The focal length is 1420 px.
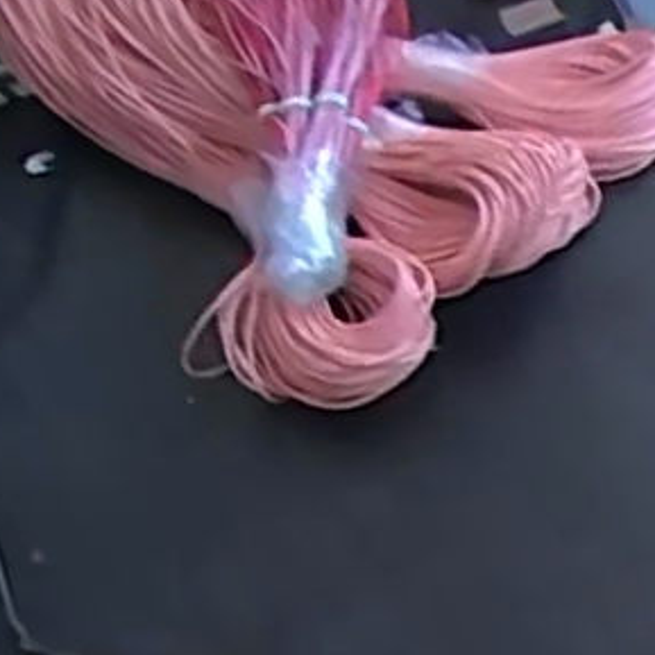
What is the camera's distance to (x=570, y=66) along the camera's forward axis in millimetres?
849

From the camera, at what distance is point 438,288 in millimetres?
744

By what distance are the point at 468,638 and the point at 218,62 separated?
381 mm

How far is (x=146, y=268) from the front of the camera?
83.2cm

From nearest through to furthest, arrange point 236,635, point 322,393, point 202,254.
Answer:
1. point 236,635
2. point 322,393
3. point 202,254

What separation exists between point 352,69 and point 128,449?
0.248m

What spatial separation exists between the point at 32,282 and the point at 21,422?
0.101 meters

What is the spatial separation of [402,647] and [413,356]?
0.164 meters

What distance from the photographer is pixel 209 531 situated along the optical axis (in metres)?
0.696

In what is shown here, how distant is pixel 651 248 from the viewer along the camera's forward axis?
0.788 metres

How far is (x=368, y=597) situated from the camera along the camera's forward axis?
63.3 centimetres

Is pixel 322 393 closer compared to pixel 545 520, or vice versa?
pixel 545 520

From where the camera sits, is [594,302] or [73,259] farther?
[73,259]

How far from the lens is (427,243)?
0.764 metres

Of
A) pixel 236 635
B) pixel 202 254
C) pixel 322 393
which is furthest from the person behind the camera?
pixel 202 254

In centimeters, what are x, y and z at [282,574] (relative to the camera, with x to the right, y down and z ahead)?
(-2.0, 11.1, 66.0)

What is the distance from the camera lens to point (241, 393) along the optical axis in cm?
74.9

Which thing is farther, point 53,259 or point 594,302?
point 53,259

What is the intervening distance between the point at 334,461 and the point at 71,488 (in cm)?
13.3

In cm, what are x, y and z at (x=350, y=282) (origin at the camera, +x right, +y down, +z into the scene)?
(1.2, -2.4, 76.9)

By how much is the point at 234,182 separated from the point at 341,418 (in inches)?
6.89

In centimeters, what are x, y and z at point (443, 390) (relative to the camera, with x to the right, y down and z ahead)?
(5.9, 3.2, 72.9)

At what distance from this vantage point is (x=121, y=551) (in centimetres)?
70.0
